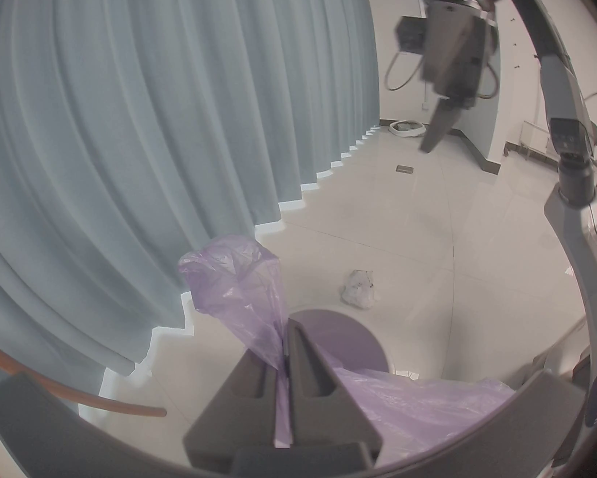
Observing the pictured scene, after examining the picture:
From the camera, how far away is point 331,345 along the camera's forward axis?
374 millimetres

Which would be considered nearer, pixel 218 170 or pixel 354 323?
pixel 354 323

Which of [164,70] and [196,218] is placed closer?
[164,70]

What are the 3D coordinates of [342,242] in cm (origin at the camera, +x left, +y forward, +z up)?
(-17.8, 75.5, -1.4)

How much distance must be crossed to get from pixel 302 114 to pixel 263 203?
1.616 feet

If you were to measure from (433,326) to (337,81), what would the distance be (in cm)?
135.9

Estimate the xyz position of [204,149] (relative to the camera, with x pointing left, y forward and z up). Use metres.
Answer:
(0.264, 0.457, 0.255)

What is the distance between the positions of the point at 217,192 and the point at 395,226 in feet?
2.380

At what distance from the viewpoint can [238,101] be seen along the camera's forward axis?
0.494m

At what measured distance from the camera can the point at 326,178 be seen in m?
1.149

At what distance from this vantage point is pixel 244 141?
583 mm

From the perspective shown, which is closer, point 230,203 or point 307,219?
point 230,203

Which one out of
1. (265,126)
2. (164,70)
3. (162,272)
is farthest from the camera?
(265,126)

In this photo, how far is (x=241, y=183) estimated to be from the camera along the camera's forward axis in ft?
2.224

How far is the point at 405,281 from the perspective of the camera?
23.12 inches

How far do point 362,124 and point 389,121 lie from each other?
789mm

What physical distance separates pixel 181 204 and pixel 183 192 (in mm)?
61

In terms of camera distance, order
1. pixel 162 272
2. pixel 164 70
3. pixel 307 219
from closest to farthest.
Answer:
pixel 164 70 < pixel 162 272 < pixel 307 219

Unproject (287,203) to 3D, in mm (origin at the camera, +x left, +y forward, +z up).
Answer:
(53, 952, 182)

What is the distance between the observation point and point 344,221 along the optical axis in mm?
843

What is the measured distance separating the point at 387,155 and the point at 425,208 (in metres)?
0.723

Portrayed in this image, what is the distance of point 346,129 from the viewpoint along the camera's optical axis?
1273 millimetres

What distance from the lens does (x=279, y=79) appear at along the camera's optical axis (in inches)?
22.78
